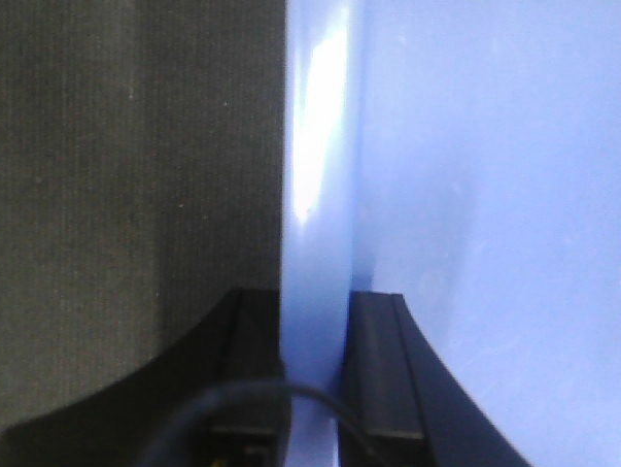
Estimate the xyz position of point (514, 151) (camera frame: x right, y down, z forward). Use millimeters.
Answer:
(50, -20, 126)

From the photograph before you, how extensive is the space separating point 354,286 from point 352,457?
6.2cm

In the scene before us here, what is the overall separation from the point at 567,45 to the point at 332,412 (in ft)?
0.32

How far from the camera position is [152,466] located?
0.06 metres

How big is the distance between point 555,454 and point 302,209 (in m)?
0.12

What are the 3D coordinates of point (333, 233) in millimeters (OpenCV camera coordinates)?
(4, 0, 92)

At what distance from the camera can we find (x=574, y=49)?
0.12 metres

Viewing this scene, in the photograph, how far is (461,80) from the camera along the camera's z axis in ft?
0.40

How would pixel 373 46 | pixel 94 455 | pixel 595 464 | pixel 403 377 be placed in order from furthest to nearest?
1. pixel 595 464
2. pixel 373 46
3. pixel 403 377
4. pixel 94 455

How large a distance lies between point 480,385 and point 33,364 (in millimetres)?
167

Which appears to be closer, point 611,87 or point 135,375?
point 135,375

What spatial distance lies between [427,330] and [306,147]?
0.240 feet

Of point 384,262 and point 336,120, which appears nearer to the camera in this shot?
point 336,120

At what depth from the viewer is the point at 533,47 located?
0.397 ft

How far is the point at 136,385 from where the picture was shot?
7.1cm

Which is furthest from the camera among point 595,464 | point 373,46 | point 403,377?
point 595,464

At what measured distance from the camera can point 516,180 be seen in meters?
0.13

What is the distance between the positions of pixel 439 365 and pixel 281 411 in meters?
0.03

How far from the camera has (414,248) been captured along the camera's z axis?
0.430 feet

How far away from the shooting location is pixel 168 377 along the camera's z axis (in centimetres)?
7.3

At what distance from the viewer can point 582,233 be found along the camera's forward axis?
0.440ft

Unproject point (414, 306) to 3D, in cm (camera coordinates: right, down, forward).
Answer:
(2.7, 1.9, 13.6)
